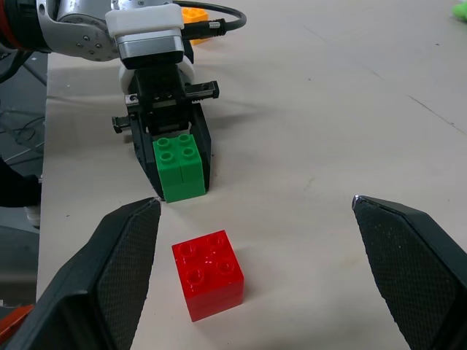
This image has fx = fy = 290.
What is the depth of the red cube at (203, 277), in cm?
14.7
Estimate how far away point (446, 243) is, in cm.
6.6
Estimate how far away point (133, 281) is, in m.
0.074
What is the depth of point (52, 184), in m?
0.233
